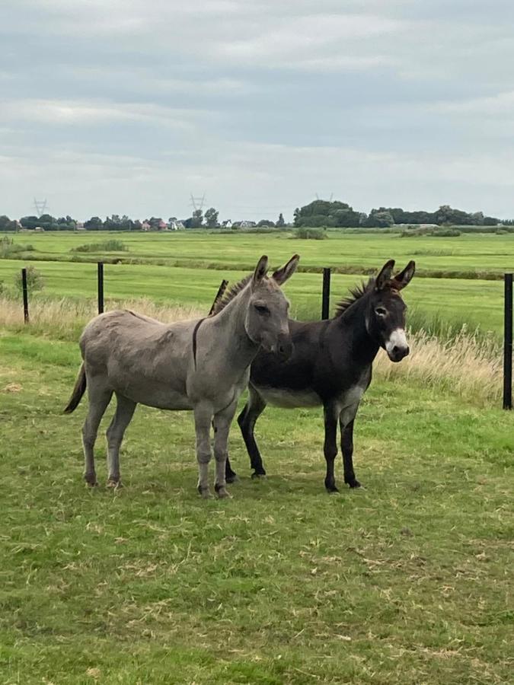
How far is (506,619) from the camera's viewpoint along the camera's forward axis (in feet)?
16.2

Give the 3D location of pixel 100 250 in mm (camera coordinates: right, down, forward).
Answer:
(-11764, -6915, 64500)

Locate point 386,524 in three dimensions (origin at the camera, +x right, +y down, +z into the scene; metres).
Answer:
(1.02, 1.43, 6.75)

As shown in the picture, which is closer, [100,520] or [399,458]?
[100,520]

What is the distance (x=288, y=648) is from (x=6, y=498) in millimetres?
3634

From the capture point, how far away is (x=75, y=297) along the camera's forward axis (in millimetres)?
28266

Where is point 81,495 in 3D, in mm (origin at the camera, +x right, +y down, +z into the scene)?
(-1524, 1329, 7449)

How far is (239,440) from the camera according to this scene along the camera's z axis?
33.0 feet

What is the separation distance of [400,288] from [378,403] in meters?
4.68

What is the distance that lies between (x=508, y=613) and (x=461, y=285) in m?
29.1

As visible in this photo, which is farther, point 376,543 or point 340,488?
point 340,488

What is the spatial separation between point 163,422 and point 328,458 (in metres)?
3.67

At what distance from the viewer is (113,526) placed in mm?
6543

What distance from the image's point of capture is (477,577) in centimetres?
563

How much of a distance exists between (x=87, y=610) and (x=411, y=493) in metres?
3.62

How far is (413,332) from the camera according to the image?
56.4 feet

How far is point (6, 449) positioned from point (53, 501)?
7.05 feet

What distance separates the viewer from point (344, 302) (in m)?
8.28

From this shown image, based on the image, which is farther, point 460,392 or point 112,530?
point 460,392

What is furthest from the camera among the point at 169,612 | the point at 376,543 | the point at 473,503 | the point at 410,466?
the point at 410,466

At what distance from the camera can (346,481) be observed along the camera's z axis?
7969 mm

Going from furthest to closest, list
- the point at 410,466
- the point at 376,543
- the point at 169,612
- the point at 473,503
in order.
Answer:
the point at 410,466, the point at 473,503, the point at 376,543, the point at 169,612

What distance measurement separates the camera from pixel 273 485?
8.02 metres
